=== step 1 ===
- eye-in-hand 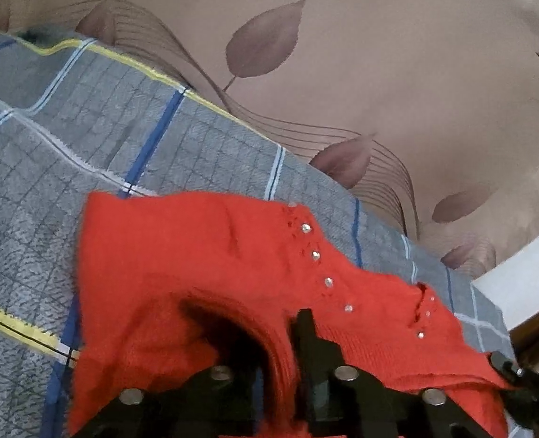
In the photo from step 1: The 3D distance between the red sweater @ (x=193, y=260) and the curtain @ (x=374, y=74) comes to 220mm.
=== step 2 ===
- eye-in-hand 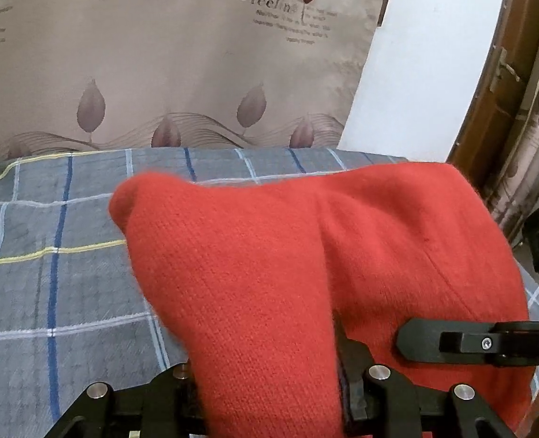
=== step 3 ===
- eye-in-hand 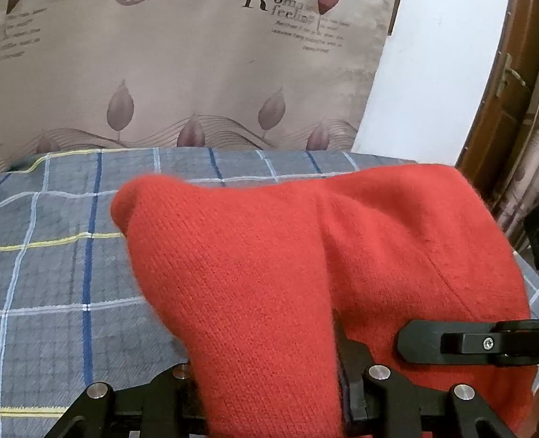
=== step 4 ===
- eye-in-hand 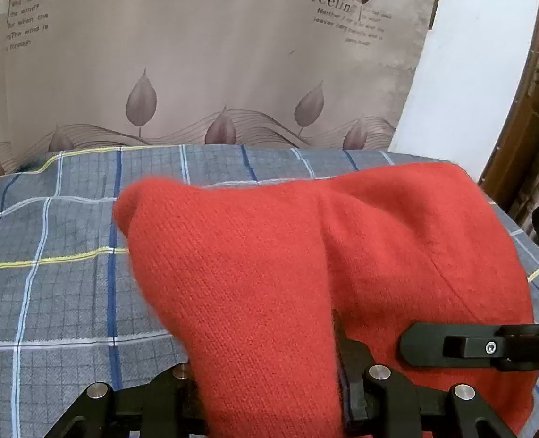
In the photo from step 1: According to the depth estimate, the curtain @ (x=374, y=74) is 229mm from the camera.
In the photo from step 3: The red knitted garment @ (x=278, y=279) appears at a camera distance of 82mm.
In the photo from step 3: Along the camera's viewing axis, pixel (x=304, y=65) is 491mm out.
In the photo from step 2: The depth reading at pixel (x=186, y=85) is 434mm.
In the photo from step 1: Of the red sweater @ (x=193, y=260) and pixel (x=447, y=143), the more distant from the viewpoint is pixel (x=447, y=143).
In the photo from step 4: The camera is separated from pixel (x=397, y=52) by 462mm.
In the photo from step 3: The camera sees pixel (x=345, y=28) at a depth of 476mm.
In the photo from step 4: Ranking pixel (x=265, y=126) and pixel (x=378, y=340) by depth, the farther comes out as pixel (x=265, y=126).
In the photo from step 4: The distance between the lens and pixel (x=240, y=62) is 407mm.
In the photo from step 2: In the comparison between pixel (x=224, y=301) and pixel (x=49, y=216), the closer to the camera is pixel (x=224, y=301).
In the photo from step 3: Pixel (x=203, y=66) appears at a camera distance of 445mm.
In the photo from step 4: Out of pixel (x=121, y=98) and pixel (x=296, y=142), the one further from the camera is pixel (x=296, y=142).
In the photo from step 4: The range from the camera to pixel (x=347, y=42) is 411mm.
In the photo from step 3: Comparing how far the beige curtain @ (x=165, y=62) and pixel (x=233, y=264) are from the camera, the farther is the beige curtain @ (x=165, y=62).
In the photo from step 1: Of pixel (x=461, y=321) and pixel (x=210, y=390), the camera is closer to pixel (x=210, y=390).
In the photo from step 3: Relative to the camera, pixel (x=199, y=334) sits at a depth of 71mm.
